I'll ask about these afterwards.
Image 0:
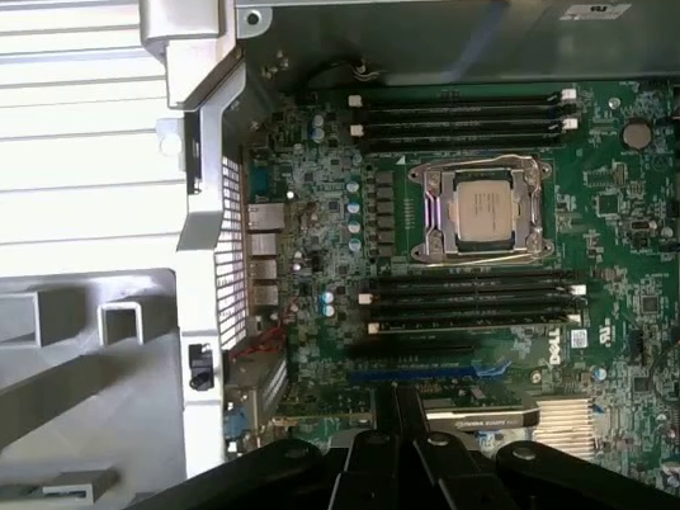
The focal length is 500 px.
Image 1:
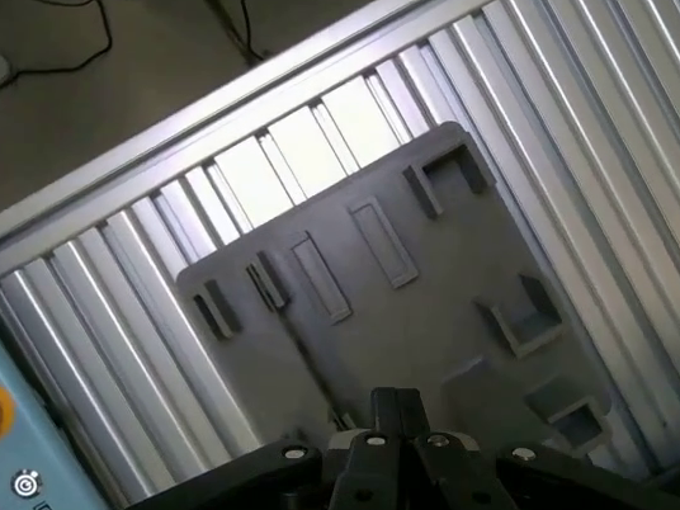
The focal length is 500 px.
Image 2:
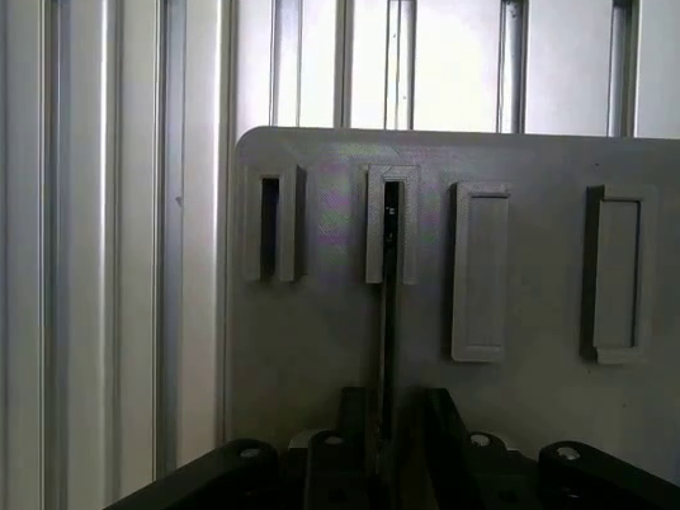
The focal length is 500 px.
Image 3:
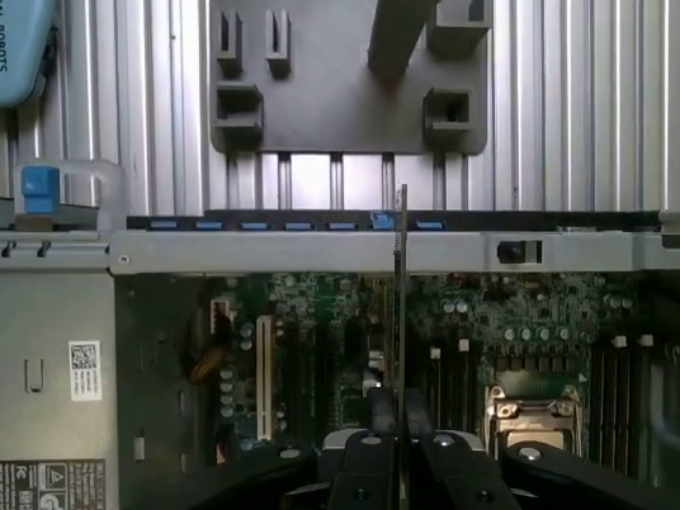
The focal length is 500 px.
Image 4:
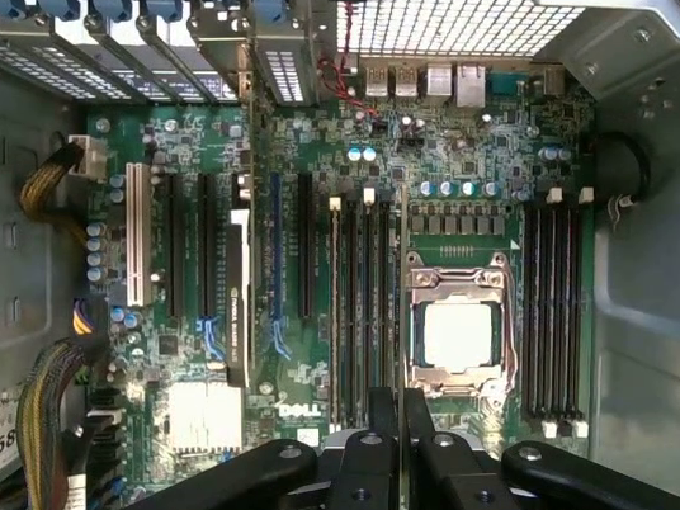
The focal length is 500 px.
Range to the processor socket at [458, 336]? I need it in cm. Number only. 31.3
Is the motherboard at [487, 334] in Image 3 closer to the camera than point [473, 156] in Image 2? No
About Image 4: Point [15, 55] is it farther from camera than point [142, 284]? No
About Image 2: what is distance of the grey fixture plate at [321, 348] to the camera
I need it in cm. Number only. 17.1
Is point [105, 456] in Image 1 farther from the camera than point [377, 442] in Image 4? Yes
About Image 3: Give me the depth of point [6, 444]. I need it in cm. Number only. 21.5
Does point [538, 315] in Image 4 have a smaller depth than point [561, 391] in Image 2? No
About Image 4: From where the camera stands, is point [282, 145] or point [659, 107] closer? point [659, 107]
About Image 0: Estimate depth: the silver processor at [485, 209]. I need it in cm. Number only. 34.6
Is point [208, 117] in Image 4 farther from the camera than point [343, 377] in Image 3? No
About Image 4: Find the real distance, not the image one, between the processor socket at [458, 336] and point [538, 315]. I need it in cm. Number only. 5.6
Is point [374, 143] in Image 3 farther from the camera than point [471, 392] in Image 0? Yes
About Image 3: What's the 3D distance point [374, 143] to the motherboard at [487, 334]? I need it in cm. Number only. 16.5
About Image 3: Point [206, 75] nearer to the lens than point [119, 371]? No
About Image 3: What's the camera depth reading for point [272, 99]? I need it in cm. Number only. 37.0
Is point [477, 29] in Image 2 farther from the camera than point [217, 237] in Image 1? No
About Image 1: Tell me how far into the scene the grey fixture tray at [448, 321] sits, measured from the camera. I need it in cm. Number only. 31.6
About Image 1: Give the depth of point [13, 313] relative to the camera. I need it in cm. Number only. 33.5
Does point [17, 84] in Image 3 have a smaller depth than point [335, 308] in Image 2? No
